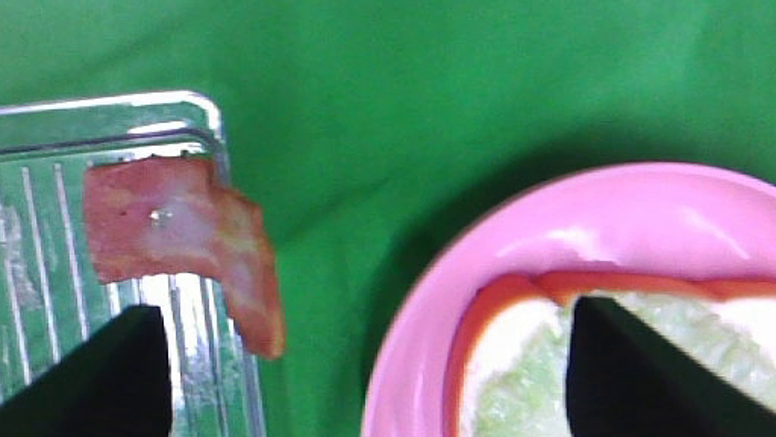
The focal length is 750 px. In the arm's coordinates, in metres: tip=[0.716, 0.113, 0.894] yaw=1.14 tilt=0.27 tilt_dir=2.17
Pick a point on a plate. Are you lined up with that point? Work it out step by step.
Plate: pixel (684, 220)
Spot straight below the gripper: (298, 185)
Offset right in the image ≈ 0.143 m
Offset up in the image ≈ -0.011 m
Image right, in the arm's axes = (cos(yaw), sin(yaw)) = (cos(1.14), sin(1.14)) = (0.418, 0.909)
Image up, in the arm's axes = (-sin(yaw), cos(yaw)) = (-0.909, 0.418)
Move = offset right * image right + offset up * image up = 0.143 * (0.418, 0.909) + (-0.011) * (-0.909, 0.418) = (0.070, 0.125) m
Target = tip + move = (0.716, 0.113) + (0.070, 0.125) = (0.786, 0.238) m
Distance to move = sqrt(0.070^2 + 0.125^2) = 0.143 m
Lined up (within 0.02 m)? 0.143 >= 0.02, so no
